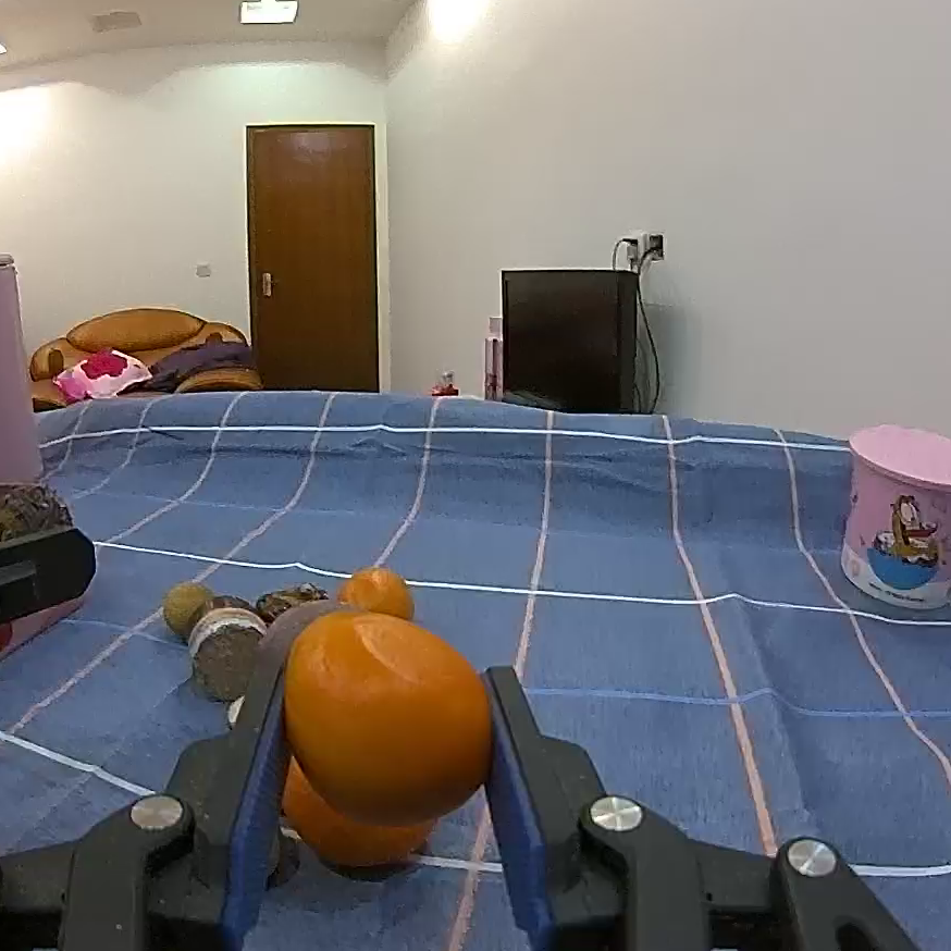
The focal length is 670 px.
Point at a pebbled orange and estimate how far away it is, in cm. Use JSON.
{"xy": [380, 591], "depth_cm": 28.7}
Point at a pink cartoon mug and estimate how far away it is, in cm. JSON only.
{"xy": [917, 497], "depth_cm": 27.5}
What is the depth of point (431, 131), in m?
3.257
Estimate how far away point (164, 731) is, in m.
0.231
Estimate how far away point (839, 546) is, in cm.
37.2
